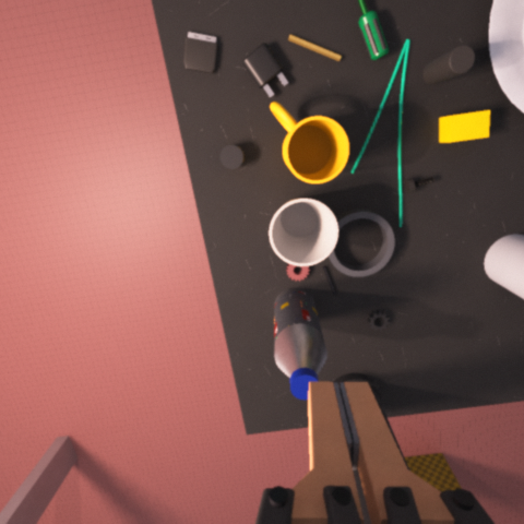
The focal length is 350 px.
The gap from the gripper tips to the mug located at column 312, row 146 is around 39.6 cm.
Viewed through the wrist-mounted camera, the plug located at column 264, row 68 is displaced vertically from the gripper's boresight by 18.6 cm up.
Taken left-right from the claw, the plug located at column 264, row 68 is located 4.3 cm left.
Pixel column 361, row 286 lies ahead of the gripper tips, along the gripper axis, by 39.2 cm.
The gap between the jaw tips and the roll of tape located at column 381, row 254 is about 40.2 cm.
Distance from the claw tips to the cup located at column 304, row 231 is estimated at 38.6 cm.
The Euclidean distance from the gripper fingertips to the driver bit located at column 314, row 47 is 43.4 cm.
